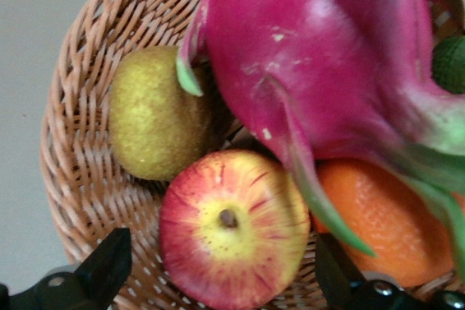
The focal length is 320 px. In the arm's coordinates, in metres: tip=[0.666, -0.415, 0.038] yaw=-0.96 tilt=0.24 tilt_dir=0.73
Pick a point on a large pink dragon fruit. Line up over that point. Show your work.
Large pink dragon fruit: at (308, 67)
Spot straight below the gripper: (224, 249)
Gap right in the picture: about 0.036 m
Gap up in the picture: about 0.074 m
Picture right, in the arm's axes = (cos(yaw), sin(yaw)) = (cos(-0.96), sin(-0.96)) = (0.574, -0.819)
Picture up, in the arm's axes = (-sin(yaw), cos(yaw)) = (0.819, 0.574)
Move = gap right * picture right + gap up * picture up = 0.036 * (0.574, -0.819) + 0.074 * (0.819, 0.574) = (0.081, 0.013) m
New position = tip + move = (0.666, -0.415) + (0.081, 0.013) = (0.747, -0.402) m
Length of the move = sqrt(0.081^2 + 0.013^2) = 0.082 m
Lined up before moving (within 0.02 m)? 0.082 >= 0.02, so no
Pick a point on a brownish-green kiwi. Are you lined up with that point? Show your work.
Brownish-green kiwi: at (156, 126)
Spot straight below the gripper: (224, 249)
Gap right in the picture: about -0.029 m
Gap up in the picture: about 0.060 m
Picture right, in the arm's axes = (cos(yaw), sin(yaw)) = (cos(-0.96), sin(-0.96)) = (0.574, -0.819)
Picture up, in the arm's axes = (-sin(yaw), cos(yaw)) = (0.819, 0.574)
Move = gap right * picture right + gap up * picture up = -0.029 * (0.574, -0.819) + 0.060 * (0.819, 0.574) = (0.032, 0.058) m
New position = tip + move = (0.666, -0.415) + (0.032, 0.058) = (0.698, -0.357) m
Length of the move = sqrt(0.032^2 + 0.058^2) = 0.066 m
Lined up (within 0.02 m)? 0.066 >= 0.02, so no
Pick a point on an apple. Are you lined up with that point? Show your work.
Apple: at (232, 228)
Spot straight below the gripper: (224, 249)
Gap right in the picture: about 0.006 m
Gap up in the picture: about 0.014 m
Picture right, in the arm's axes = (cos(yaw), sin(yaw)) = (cos(-0.96), sin(-0.96)) = (0.574, -0.819)
Picture up, in the arm's axes = (-sin(yaw), cos(yaw)) = (0.819, 0.574)
Move = gap right * picture right + gap up * picture up = 0.006 * (0.574, -0.819) + 0.014 * (0.819, 0.574) = (0.015, 0.003) m
New position = tip + move = (0.666, -0.415) + (0.015, 0.003) = (0.681, -0.412) m
Length of the move = sqrt(0.015^2 + 0.003^2) = 0.015 m
Lined up (within 0.02 m)? 0.015 < 0.02, so yes
